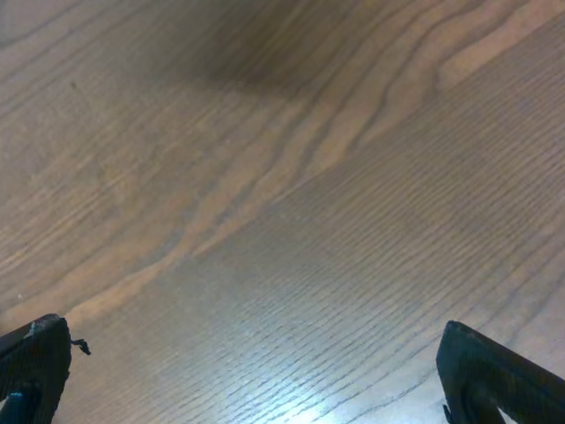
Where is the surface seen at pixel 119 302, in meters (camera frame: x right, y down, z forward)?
(-0.132, 0.073, 0.297)

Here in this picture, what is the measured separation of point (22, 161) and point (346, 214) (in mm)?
273

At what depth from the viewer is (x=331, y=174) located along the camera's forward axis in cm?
28.9

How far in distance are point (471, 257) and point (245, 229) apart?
0.16m

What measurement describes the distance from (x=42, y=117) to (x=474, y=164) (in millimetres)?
343

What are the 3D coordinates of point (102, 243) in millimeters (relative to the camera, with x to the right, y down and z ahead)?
(-147, 25, 299)

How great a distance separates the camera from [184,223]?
29.5cm

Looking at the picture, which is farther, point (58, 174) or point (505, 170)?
point (58, 174)

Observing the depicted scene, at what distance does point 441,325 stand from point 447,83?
0.570ft

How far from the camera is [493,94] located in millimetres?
282

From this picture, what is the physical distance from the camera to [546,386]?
0.219ft

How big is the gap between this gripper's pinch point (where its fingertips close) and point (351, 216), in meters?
0.20

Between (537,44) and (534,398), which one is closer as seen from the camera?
(534,398)

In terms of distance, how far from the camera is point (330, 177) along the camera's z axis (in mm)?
289

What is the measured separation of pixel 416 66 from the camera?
0.940 ft

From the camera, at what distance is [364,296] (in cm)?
28.5

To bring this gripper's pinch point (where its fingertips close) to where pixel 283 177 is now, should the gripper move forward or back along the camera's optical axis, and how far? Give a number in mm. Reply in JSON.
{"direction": "forward", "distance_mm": 196}

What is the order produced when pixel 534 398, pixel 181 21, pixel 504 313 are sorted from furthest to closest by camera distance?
pixel 181 21 → pixel 504 313 → pixel 534 398

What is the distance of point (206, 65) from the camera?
297 millimetres

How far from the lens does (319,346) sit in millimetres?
286

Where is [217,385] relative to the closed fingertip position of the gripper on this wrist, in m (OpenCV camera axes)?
(-0.042, 0.099, 0.196)

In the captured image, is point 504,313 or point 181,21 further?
point 181,21

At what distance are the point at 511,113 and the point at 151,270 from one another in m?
0.29

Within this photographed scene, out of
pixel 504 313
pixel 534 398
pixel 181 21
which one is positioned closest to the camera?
pixel 534 398

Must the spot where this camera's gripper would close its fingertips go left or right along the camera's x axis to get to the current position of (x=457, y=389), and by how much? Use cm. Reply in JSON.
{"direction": "right", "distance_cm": 4.8}

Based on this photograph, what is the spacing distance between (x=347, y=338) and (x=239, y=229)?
114mm

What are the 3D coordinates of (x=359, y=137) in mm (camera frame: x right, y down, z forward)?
(56, -55, 288)
